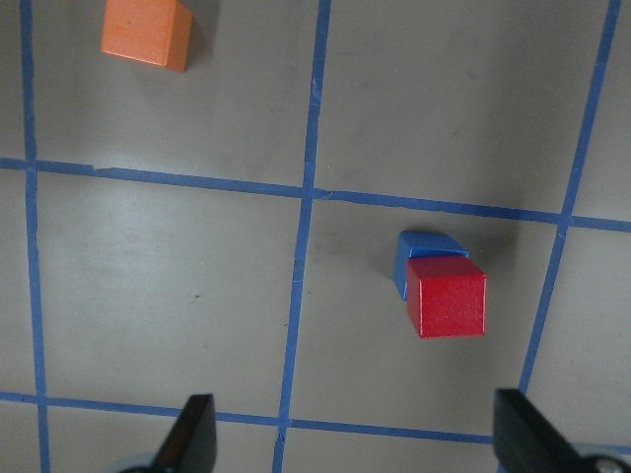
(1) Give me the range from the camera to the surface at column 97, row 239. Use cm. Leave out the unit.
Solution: 42.4
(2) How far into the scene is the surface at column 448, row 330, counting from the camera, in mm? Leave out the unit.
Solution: 343
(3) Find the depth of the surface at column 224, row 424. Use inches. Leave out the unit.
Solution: 18.7
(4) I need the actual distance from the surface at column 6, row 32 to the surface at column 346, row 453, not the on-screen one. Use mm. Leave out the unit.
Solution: 506
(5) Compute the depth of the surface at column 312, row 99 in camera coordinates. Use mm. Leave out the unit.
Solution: 394
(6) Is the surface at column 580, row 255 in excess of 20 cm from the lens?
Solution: yes
